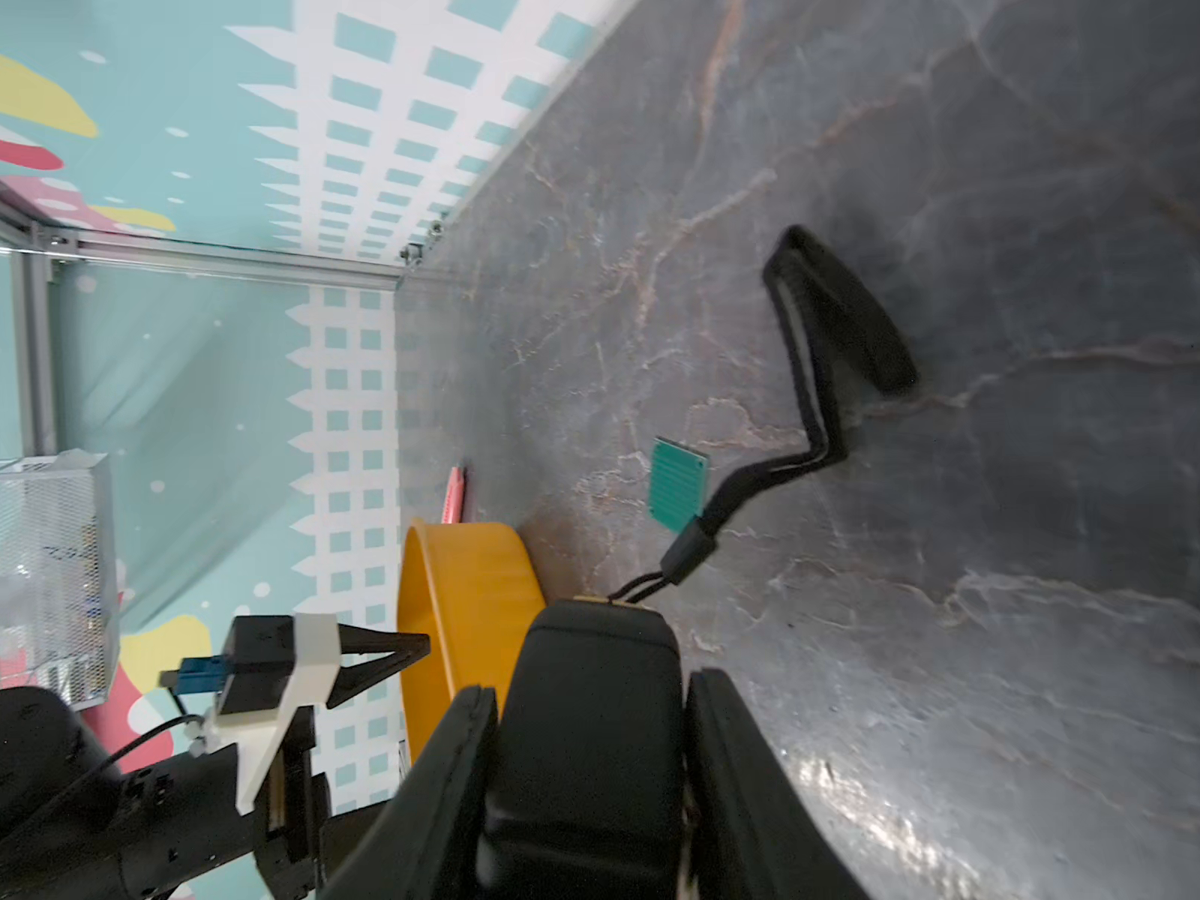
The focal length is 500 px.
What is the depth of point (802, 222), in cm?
14.0
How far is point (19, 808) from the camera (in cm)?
20.8
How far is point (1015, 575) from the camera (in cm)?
9.9
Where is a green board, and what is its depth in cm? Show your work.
Location: (679, 466)
Edge pixels: (673, 531), (680, 447)
Size in pixels = √((680 - 673)² + (531 - 447)²) = 84 px
True size ≈ 3.0 cm
Distance = focal length · true size / size in pixels = 500 · 3.0 / 84 = 17.9 cm
